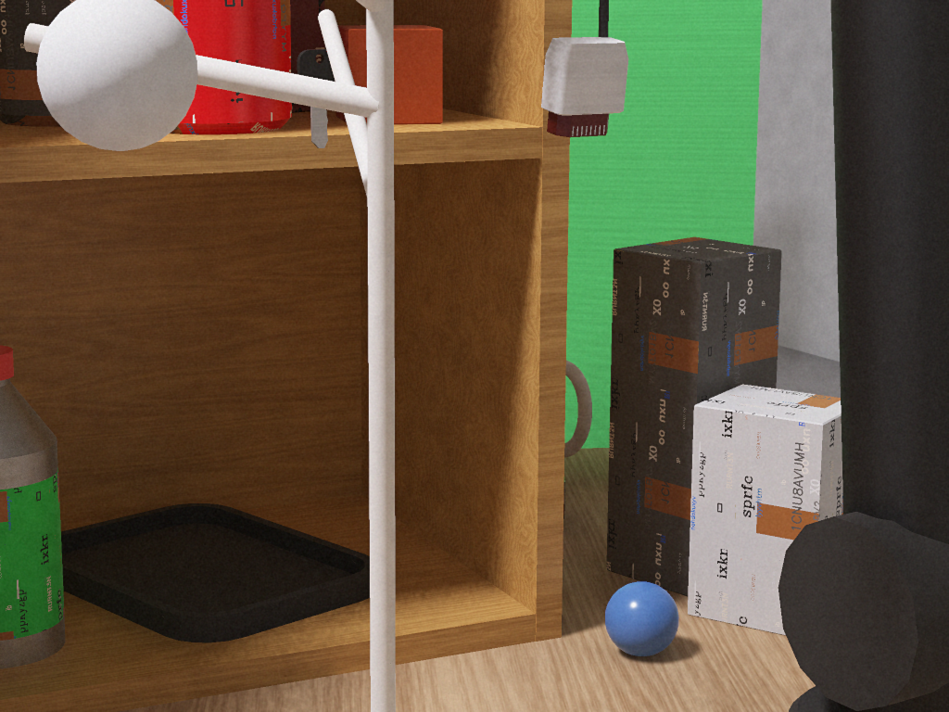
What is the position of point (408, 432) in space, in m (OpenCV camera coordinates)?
(-0.041, 0.048, 1.168)

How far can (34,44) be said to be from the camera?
653mm

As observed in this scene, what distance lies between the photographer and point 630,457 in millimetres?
1121

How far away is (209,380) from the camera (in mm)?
1187

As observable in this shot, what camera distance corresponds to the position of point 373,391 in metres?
0.665

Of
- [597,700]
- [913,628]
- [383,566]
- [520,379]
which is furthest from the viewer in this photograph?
[520,379]

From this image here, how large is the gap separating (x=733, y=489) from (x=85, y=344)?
0.404m

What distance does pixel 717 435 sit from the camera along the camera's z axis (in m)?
1.041

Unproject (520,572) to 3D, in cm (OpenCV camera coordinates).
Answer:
(2.5, 12.0, 104.0)

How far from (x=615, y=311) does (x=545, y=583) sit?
0.180 meters

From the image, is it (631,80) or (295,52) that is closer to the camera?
(295,52)

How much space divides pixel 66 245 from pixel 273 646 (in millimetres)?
302

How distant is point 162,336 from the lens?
1168 mm

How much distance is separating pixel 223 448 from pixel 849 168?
534 mm

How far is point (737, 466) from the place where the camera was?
1.038m

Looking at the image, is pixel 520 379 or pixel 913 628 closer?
pixel 913 628

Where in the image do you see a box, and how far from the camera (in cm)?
(669,366), 108.8 cm

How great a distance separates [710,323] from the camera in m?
1.073
